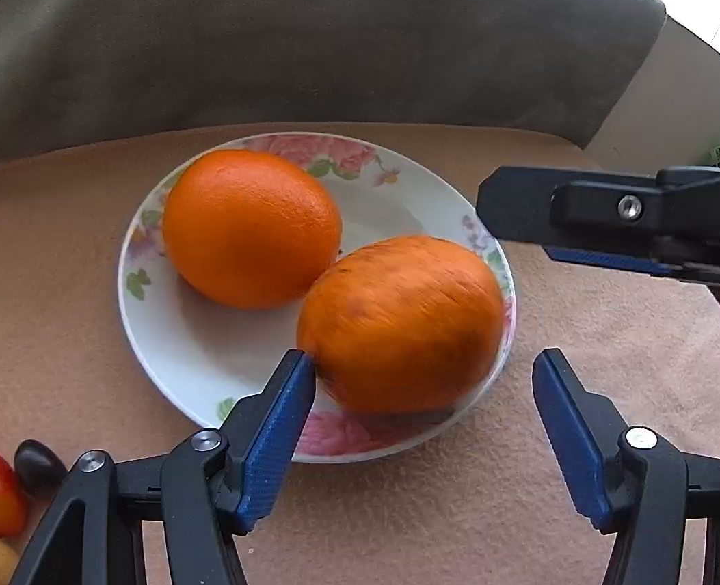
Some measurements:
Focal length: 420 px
What depth would a depth sensor at the camera report for the spot at 278,162?
16.2 cm from the camera.

What's the depth to the spot at 643,85?
Somewhere near 34.0 cm.

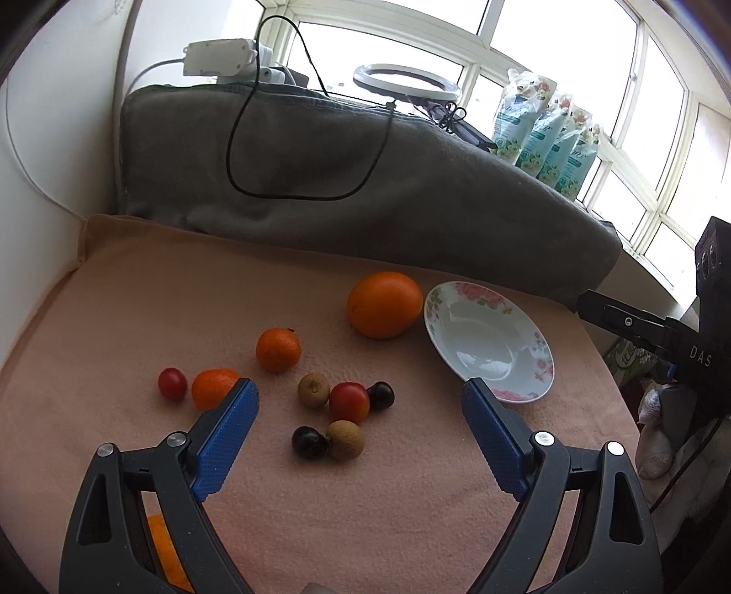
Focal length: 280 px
What depth would a depth sensor at the camera report for the spot at 503,340?
32.1 cm from the camera.

What's the depth to the spot at 292,411?
Somewhere near 19.9 cm.

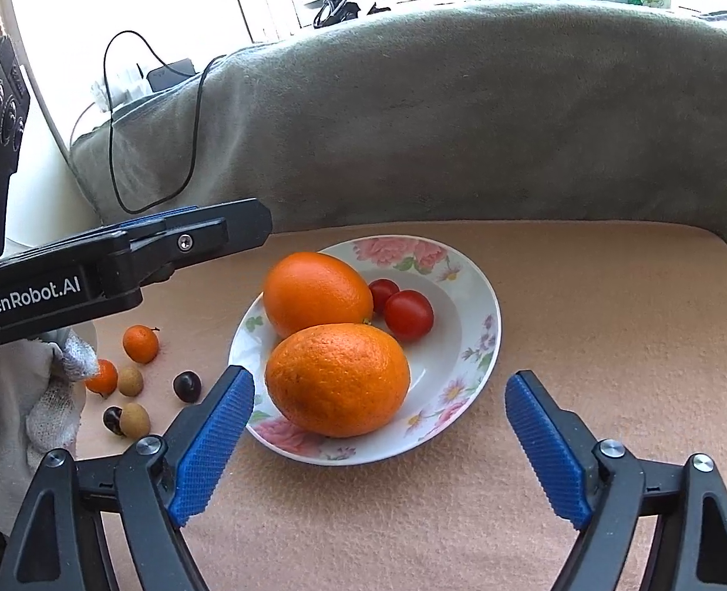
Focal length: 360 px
What depth would a depth sensor at the camera report for the spot at 643,256?
21.8 cm from the camera.

What's the depth to the spot at 151,201?
Somewhere near 37.5 cm.

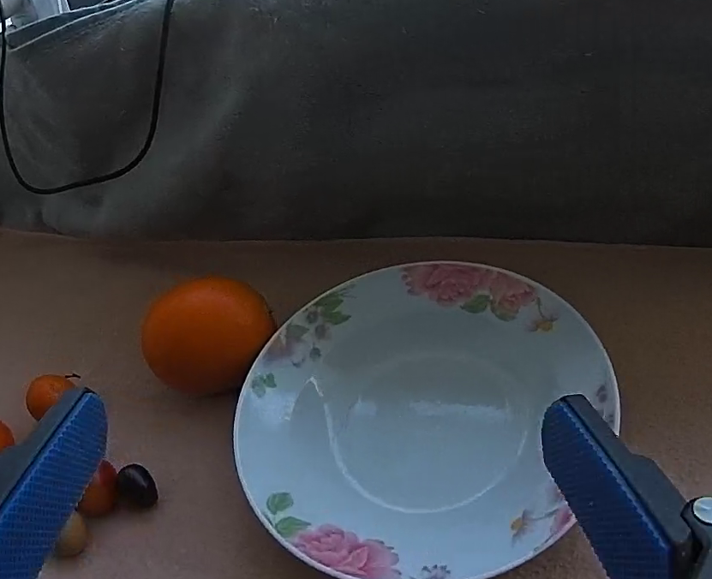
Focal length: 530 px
What depth would a depth sensor at the camera report for the spot at 601,298?
28.3 cm from the camera.

What's the depth to the spot at 559,269?
Somewhere near 30.2 cm.

